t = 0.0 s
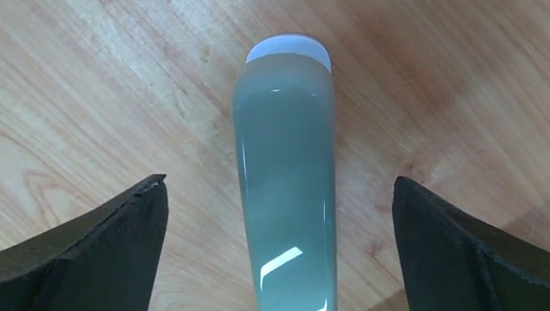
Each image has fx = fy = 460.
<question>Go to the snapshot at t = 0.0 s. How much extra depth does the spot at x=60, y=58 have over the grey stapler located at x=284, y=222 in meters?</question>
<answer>0.034</answer>
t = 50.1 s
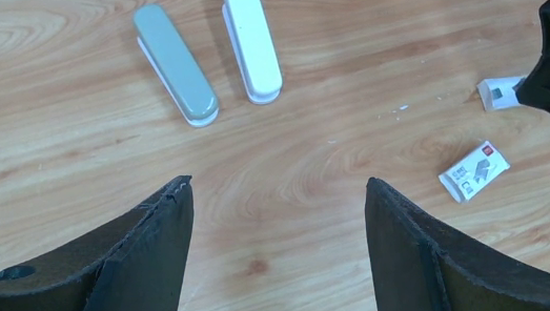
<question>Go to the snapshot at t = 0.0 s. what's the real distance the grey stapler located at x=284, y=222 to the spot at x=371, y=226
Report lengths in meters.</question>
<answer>0.063</answer>
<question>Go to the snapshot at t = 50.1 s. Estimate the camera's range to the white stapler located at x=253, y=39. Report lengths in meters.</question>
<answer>0.376</answer>
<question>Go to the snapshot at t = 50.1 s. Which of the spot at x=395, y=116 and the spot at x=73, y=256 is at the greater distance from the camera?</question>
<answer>spot at x=395, y=116</answer>
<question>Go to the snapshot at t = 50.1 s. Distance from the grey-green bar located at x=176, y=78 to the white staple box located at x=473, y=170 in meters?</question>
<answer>0.268</answer>
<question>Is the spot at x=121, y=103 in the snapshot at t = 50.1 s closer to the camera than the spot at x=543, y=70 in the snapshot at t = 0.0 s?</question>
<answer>No</answer>
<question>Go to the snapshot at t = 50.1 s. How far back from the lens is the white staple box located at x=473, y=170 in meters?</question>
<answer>0.398</answer>
